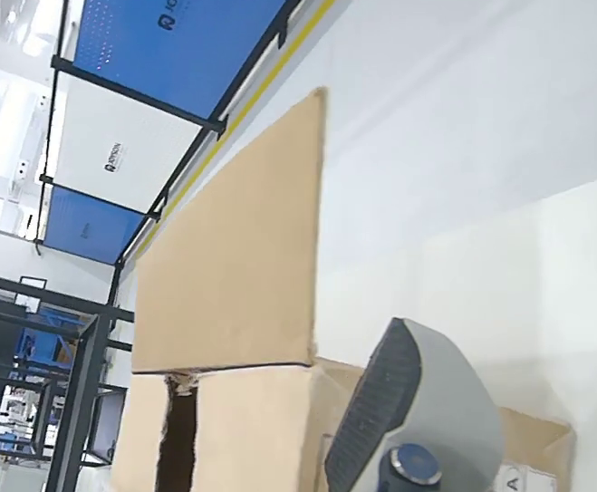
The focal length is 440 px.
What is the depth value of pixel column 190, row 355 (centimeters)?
28.4 centimeters
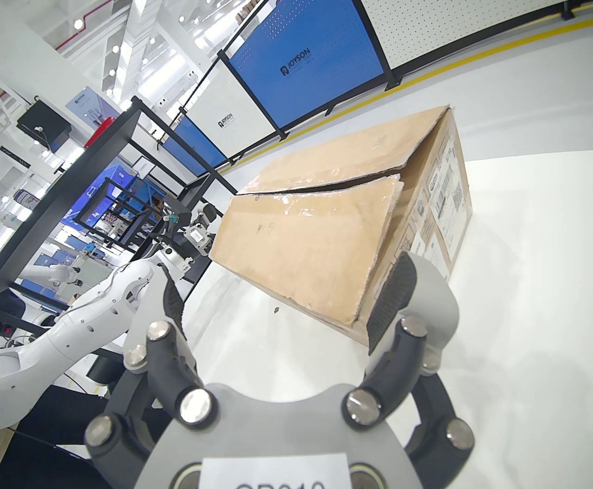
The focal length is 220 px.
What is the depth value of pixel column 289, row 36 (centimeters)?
191.3 centimeters
